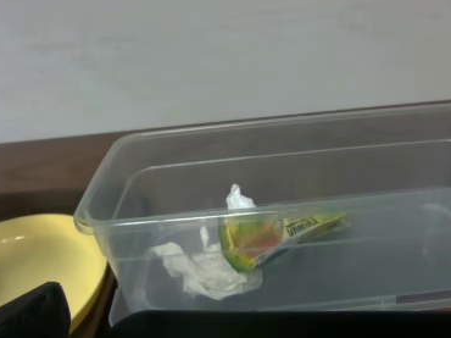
[request] Please say whether the yellow plate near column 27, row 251 lies to the right of the robot's hand.
[reply] no
[request] Distance from the jaw tips to the yellow plate along the approach axis? A rough figure will do.
[reply] approx. 24cm
